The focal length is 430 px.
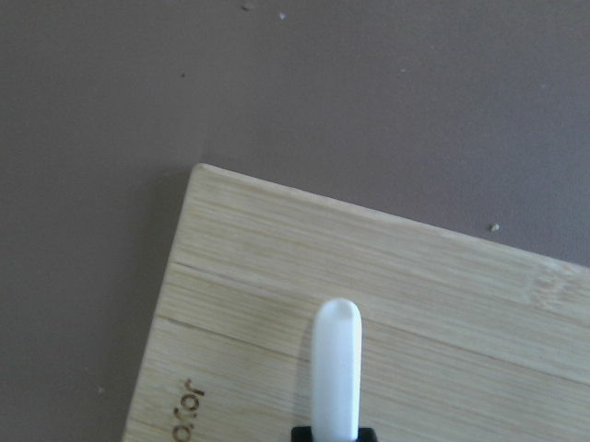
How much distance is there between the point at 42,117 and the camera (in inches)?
7.60

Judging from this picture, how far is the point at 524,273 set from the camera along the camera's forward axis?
0.159 m

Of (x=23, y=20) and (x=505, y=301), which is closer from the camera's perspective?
(x=505, y=301)

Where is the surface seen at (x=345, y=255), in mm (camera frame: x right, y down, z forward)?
(19, 14, 165)

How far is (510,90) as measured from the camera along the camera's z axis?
6.84 inches

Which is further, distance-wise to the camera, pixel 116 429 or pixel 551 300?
pixel 116 429

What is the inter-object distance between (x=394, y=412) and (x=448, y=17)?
0.526 feet

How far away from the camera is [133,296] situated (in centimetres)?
19.2

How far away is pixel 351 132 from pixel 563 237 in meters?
0.097

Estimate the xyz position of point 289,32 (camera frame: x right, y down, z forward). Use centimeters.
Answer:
(-0.3, -8.0, 18.1)

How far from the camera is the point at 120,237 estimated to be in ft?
0.628

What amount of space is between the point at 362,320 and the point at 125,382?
11.2 cm

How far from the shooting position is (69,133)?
0.630 feet

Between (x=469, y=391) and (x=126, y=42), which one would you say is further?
(x=126, y=42)

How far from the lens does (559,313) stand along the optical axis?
0.159 meters

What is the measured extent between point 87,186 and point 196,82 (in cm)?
6.8

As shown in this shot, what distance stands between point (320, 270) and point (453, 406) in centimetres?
7.3

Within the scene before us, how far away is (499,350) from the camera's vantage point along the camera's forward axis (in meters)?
0.161

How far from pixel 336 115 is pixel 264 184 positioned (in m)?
0.044

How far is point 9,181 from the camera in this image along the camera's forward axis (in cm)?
19.6

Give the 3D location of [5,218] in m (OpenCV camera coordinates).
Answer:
(-0.135, 0.000, 0.197)
